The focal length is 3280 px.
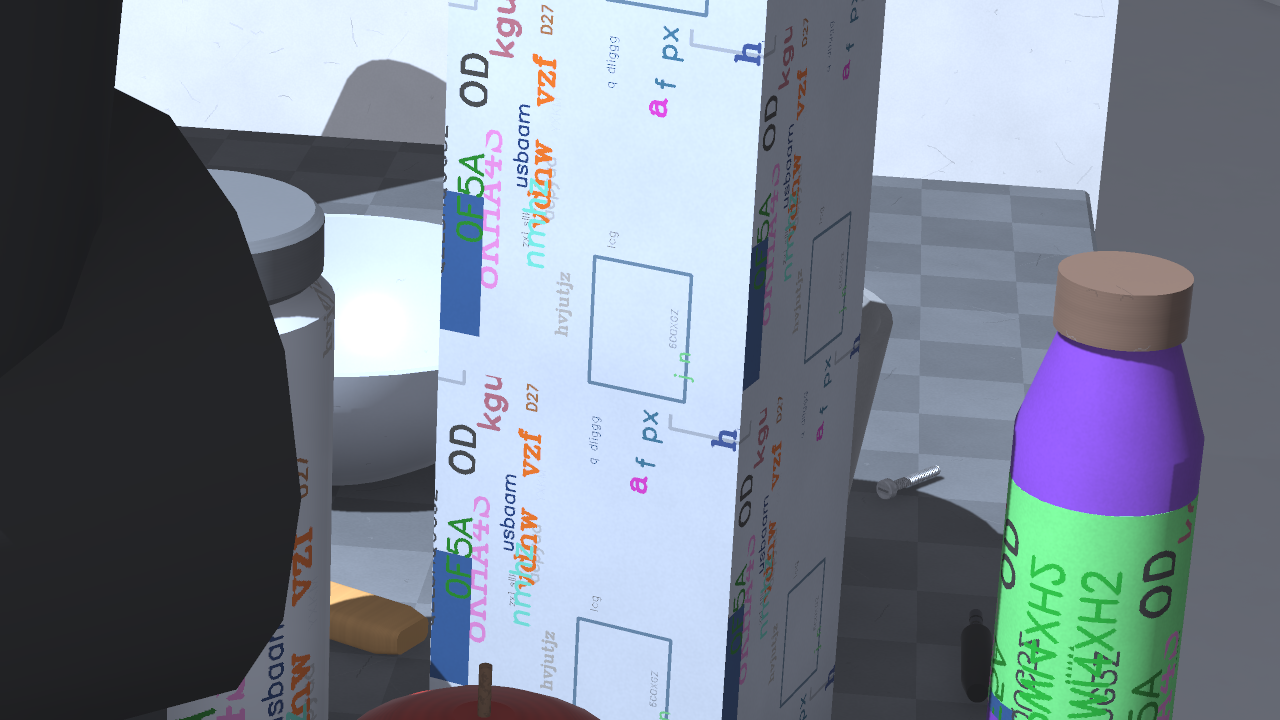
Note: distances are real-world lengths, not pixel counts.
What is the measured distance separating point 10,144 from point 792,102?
0.241m

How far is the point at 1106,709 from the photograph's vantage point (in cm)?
74.2

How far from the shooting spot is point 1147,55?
14.655 ft

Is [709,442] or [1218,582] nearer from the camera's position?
[709,442]

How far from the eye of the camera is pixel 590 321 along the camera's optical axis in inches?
27.18

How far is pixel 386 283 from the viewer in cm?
97.6

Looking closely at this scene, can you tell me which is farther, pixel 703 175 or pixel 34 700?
pixel 703 175

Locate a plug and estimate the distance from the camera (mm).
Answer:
[976,657], 805 mm

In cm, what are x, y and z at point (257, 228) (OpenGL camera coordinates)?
(-8.0, 2.8, -68.9)

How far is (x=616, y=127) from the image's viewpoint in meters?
0.674

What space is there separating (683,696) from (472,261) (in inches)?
4.12

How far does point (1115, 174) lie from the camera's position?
12.939 ft

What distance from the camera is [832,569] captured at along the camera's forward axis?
2.484 ft

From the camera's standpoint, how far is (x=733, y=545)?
69.3 centimetres

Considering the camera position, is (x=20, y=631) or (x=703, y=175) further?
(x=703, y=175)

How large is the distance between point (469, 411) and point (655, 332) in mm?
50

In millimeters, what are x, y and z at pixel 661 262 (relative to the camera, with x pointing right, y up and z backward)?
(4, 20, -679)

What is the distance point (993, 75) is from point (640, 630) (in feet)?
1.981
